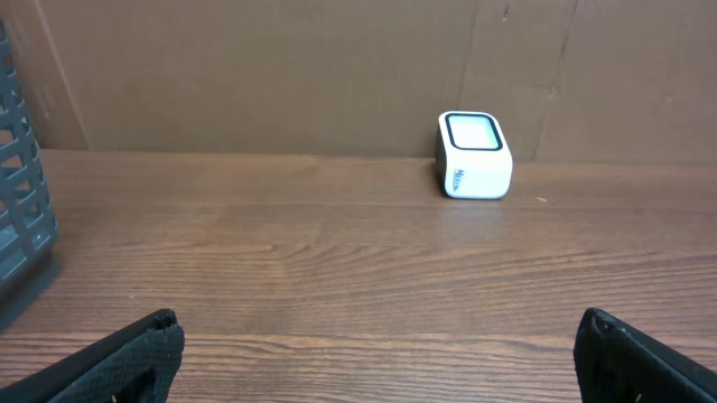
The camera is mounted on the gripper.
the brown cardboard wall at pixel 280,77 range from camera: 58.1 centimeters
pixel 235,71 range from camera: 57.9 centimeters
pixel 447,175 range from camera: 48.8 centimeters
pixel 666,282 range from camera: 36.7 centimeters
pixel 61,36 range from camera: 56.6 centimeters
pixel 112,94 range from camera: 60.9 centimeters
